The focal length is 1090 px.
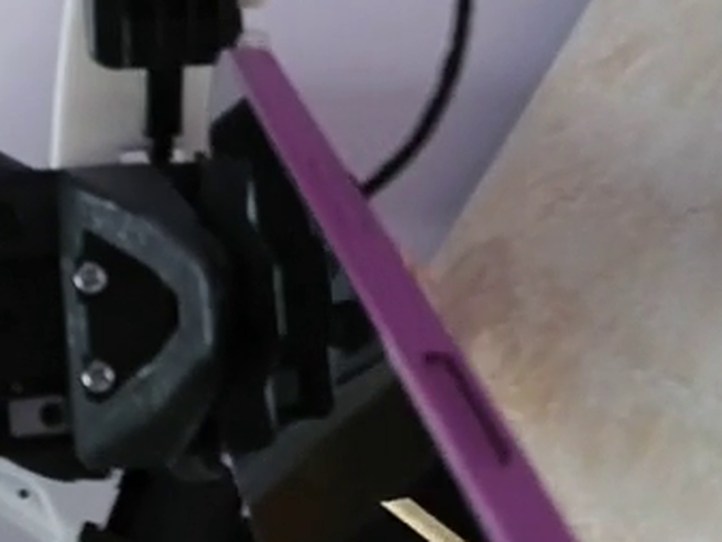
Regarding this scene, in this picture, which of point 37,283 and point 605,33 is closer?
point 37,283

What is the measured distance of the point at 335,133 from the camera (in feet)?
2.48

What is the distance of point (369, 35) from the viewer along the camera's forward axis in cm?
73.5

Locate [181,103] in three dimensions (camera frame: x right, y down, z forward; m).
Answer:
(-0.044, -0.041, 0.264)

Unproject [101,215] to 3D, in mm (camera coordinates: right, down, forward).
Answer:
(-52, -11, 215)

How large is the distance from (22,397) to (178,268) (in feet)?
0.28

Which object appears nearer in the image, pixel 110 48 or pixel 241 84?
pixel 241 84

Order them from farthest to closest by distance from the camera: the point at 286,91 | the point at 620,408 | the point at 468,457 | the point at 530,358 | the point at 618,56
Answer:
the point at 618,56
the point at 530,358
the point at 620,408
the point at 286,91
the point at 468,457

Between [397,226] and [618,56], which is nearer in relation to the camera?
[618,56]

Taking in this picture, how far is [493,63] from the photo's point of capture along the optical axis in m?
0.75

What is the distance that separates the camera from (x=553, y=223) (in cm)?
60.7

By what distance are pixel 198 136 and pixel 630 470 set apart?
0.25 m

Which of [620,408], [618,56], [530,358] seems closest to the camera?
[620,408]

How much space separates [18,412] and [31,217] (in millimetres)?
47

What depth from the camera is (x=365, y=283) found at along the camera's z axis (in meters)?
0.12

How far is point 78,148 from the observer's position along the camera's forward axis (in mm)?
270

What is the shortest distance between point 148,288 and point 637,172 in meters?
0.37

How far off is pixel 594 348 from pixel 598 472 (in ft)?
0.23

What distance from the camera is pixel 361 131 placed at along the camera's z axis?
2.487ft

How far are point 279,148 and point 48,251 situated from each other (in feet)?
0.36

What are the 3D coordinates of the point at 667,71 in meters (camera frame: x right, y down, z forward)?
(0.163, -0.105, 0.566)

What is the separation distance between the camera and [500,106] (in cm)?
76.6

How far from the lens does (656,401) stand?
1.452 ft
